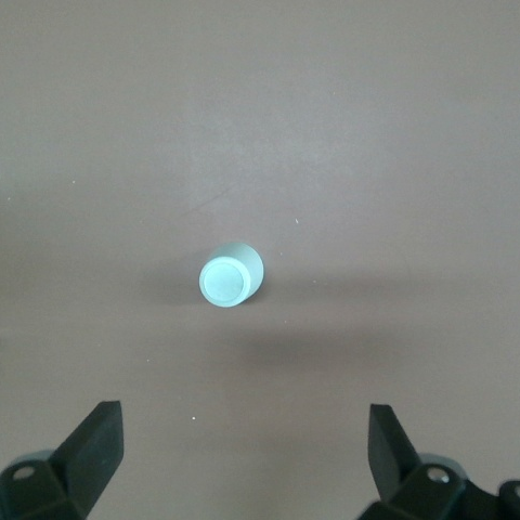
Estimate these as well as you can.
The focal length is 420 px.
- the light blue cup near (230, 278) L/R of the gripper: left
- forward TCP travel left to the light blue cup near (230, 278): 29.2 cm
